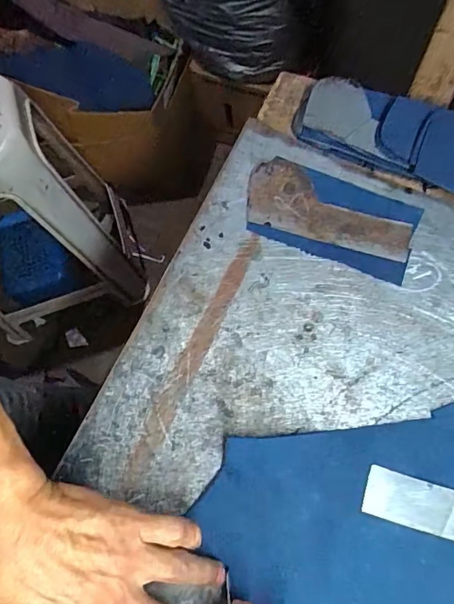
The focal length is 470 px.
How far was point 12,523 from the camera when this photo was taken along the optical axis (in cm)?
24.7

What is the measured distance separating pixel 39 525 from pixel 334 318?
0.250 metres

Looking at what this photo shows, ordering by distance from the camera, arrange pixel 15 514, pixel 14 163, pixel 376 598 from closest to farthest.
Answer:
pixel 15 514, pixel 376 598, pixel 14 163

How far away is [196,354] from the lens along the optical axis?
372 mm

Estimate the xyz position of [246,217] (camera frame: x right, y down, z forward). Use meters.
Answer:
(0.017, -0.073, 0.403)

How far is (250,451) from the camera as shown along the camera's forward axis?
33.8 cm

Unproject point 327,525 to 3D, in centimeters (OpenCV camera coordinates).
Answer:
(7.0, 15.7, 32.8)

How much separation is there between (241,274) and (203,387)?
0.099 meters

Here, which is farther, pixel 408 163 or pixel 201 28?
pixel 201 28

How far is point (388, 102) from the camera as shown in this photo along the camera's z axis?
0.417 metres

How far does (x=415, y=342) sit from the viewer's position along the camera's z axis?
1.210 feet

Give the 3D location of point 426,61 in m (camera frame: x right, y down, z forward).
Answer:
(0.167, -0.201, 0.390)

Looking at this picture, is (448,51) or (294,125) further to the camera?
(294,125)

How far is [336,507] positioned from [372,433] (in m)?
0.059

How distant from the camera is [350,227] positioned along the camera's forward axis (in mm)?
393

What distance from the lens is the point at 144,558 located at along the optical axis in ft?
0.890

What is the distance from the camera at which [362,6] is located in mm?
1076

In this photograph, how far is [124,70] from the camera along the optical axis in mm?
1332

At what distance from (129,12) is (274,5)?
48.7 cm

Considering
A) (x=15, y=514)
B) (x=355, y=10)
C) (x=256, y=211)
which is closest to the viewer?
(x=15, y=514)

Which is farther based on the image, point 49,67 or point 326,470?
point 49,67

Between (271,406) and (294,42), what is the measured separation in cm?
105.2

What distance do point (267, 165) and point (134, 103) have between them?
1.104 meters
